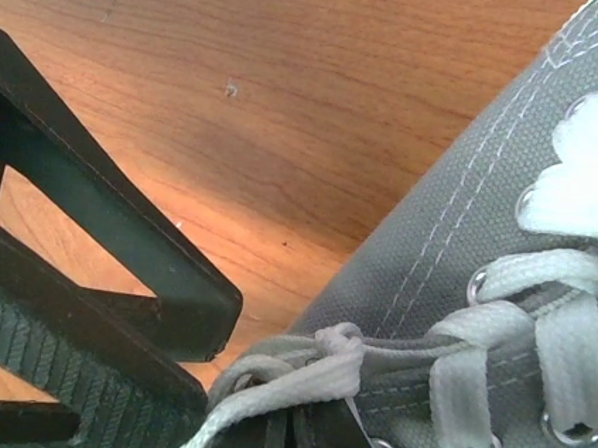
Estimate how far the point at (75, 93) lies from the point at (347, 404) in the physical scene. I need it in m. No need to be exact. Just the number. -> 0.21
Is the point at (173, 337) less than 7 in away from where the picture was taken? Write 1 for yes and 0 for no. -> 1
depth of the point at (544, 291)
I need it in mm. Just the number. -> 75
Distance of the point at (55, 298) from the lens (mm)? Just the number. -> 68
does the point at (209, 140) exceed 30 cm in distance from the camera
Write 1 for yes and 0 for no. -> 0
